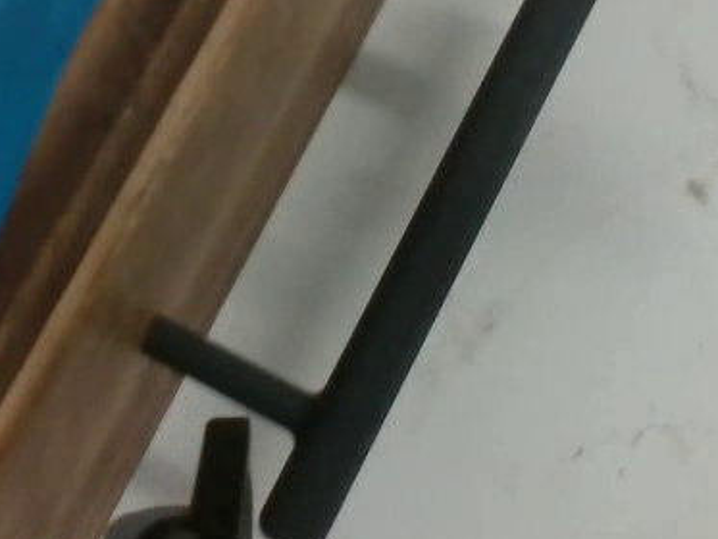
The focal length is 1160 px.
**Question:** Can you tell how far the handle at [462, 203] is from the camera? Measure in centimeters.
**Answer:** Close to 24.7 centimeters.

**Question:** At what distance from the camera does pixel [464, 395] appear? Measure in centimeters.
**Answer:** The depth is 32.2 centimeters.

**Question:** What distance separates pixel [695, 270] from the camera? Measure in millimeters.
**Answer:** Looks like 328 millimeters.

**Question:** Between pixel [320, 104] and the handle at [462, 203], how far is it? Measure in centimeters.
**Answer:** It's about 8.7 centimeters.

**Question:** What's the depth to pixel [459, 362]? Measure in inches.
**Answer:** Its depth is about 12.8 inches.

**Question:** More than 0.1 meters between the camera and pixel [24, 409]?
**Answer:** Yes.

